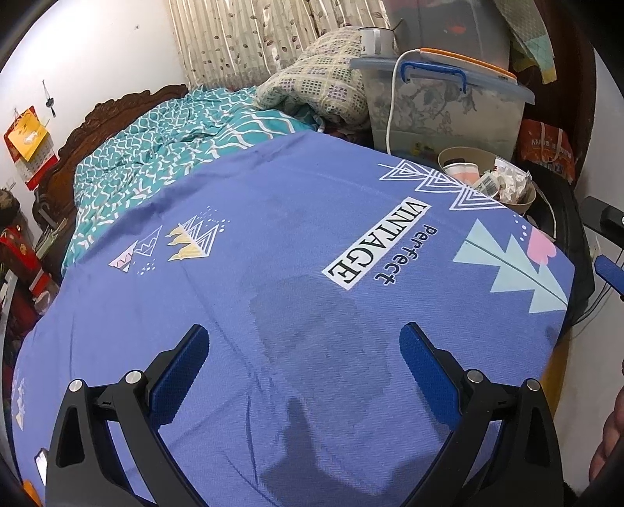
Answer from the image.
distance camera to point <199, 426> - 150 millimeters
spatial distance point <163, 94> to point <488, 229> - 2468 millimeters
sensor-to-point <331, 84> distance - 529 millimeters
